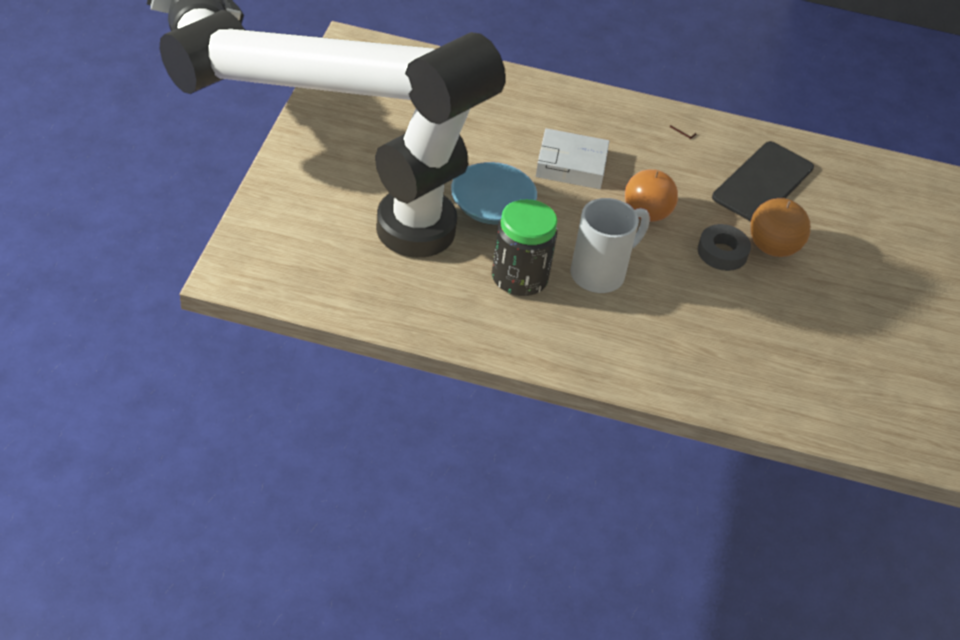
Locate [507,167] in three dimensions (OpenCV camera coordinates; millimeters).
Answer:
(36, -198, 1829)

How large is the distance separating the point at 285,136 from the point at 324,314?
1.061 ft

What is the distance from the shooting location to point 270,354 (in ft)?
8.598

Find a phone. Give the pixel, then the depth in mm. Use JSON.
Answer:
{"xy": [762, 179], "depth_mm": 1892}

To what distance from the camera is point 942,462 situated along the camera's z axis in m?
1.602

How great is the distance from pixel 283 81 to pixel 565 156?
409 millimetres

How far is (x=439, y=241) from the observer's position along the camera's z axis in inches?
68.05

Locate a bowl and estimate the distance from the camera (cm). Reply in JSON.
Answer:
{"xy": [491, 190], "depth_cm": 183.2}

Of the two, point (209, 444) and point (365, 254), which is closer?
point (365, 254)

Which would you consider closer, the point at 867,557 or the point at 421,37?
the point at 867,557

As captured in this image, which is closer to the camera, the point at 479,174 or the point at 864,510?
the point at 479,174

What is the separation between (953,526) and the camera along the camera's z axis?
8.217 feet

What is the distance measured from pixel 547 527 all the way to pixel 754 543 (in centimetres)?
36.1

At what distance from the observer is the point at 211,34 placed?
5.500 ft

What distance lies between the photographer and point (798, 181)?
1897 mm

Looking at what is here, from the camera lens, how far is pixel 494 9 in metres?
3.422

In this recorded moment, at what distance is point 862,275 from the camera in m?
1.797

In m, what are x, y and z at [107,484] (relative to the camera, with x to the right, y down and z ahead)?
(-0.633, 0.280, 2.393)

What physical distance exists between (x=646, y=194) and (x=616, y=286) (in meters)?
0.134
